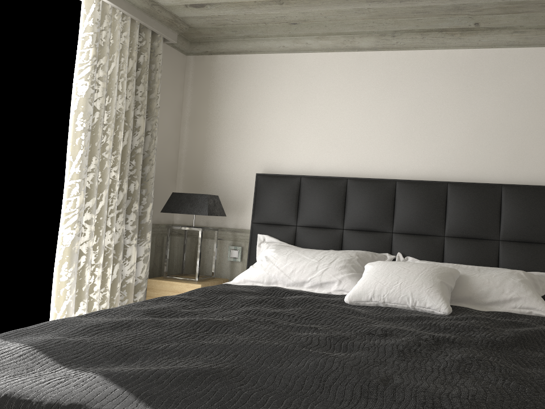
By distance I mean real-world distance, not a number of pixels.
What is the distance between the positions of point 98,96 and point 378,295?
2325 mm

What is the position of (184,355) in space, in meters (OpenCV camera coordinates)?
(-0.30, 0.53, 1.82)

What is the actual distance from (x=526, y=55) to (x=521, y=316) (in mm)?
2023

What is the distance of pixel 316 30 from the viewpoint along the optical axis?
3.97 metres

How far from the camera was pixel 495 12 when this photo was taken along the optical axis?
322 cm

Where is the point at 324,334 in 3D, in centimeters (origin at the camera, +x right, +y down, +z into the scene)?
(22, 55, 211)

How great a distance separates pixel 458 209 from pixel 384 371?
7.36ft

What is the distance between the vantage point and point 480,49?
367 centimetres

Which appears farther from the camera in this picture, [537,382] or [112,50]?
[112,50]

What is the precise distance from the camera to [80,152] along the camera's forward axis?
3.47 m

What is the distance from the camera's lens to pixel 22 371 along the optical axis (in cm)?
162

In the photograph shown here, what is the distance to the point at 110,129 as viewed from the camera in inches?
146

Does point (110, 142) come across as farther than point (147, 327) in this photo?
Yes

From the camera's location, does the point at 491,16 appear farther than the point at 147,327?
Yes

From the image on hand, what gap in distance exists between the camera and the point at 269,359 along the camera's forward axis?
1748 millimetres

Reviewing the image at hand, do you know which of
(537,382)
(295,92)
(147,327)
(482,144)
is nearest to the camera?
(537,382)

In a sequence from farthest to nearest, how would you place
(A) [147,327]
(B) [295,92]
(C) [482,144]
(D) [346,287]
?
(B) [295,92]
(C) [482,144]
(D) [346,287]
(A) [147,327]

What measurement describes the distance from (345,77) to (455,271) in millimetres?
1915

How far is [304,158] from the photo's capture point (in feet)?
13.8

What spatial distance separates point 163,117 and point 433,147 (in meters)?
2.32

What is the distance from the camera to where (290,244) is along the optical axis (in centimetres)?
407

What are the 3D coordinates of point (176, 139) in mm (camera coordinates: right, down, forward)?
(-851, -591, 4648)

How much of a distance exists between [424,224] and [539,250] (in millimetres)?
840
